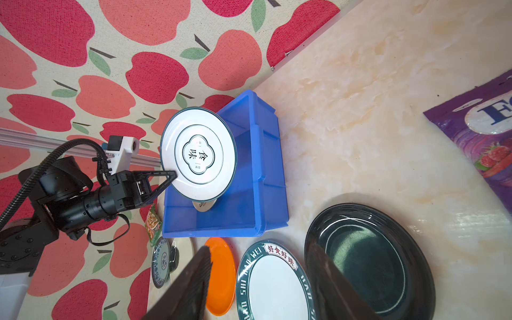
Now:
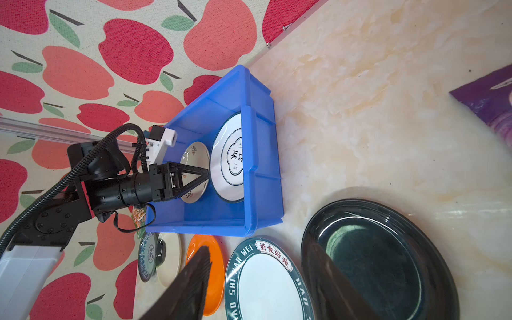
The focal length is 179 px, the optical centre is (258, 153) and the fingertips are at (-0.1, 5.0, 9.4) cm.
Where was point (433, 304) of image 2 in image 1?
[415, 292]
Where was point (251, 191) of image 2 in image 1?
[260, 198]
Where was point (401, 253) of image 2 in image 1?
[389, 249]
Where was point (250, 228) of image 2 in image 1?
[260, 229]
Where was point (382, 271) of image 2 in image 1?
[374, 265]
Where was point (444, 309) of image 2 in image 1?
[423, 294]
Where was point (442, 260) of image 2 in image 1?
[421, 253]
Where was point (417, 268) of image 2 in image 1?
[402, 262]
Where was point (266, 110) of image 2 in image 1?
[271, 127]
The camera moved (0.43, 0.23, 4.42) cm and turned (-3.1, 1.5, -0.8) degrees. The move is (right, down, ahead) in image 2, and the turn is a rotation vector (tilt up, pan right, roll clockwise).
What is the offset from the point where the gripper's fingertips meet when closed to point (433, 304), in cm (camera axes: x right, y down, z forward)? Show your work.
In image 1: (415, 292)
Lens distortion: small
Corrected for the turn = (415, 292) rotated by (3.1, -1.5, 0.8) degrees = (399, 276)
Shift in x = 399 - 433 = -34 px
Pixels from centre = 399 - 258 = 141 px
Depth = (focal length * move right - pixels from centre * move ahead) / shift = (179 * 0.43 - 141 * 4.42) / (-34) = (76.97 - 623.22) / (-34) = -546.25 / (-34) = 16.1 cm
Right of the camera ~ 15.7 cm
Down from the camera ~ 12.8 cm
Offset = (right, down, depth) - fingertips = (15.7, 12.8, 16.1) - (-0.1, 5.0, 9.4) = (15.8, 7.8, 6.7) cm
Is that point where the fingertips would close? no
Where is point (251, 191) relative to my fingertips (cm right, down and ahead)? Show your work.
In image 1: (260, 198)
Lens distortion: small
Corrected for the turn = (260, 198) rotated by (3.1, -1.5, 0.8) degrees = (255, 188)
Shift in x = 255 - 251 = 4 px, too small to triangulate
Depth ~ 23.3 cm
Right of the camera ~ -0.9 cm
Down from the camera ~ 4.6 cm
Offset = (right, down, depth) - fingertips = (-0.9, 4.6, 23.3) - (-0.1, 5.0, 9.4) = (-0.8, -0.4, 13.9) cm
Is that point where the fingertips would close? no
